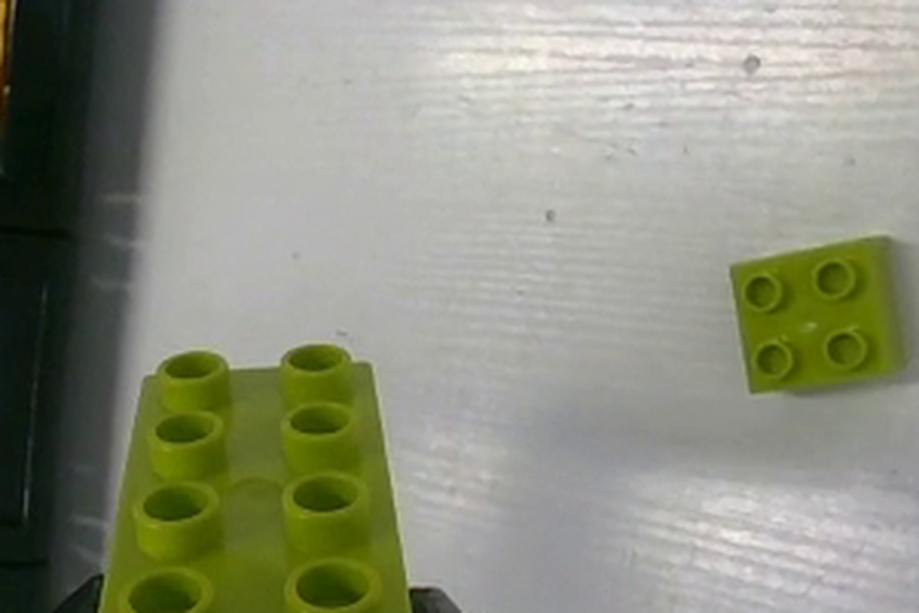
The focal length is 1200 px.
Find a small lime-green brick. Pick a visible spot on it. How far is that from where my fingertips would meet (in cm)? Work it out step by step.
Where the fingertips would meet: at (267, 612), depth ≈ 14.9 cm
Small lime-green brick: at (813, 309), depth ≈ 27.3 cm
Forward = object depth - fingertip depth = 27.3 - 14.9 = 12.4 cm
Right of the fingertips ≈ 12.1 cm
Down from the fingertips ≈ -5.4 cm
Distance = √(forward² + right² + down²) = √(12.4² + 12.1² + (-5.4)²) = 18.1 cm
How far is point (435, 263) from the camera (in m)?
0.351
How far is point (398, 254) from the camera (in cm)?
35.8
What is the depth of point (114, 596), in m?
0.129
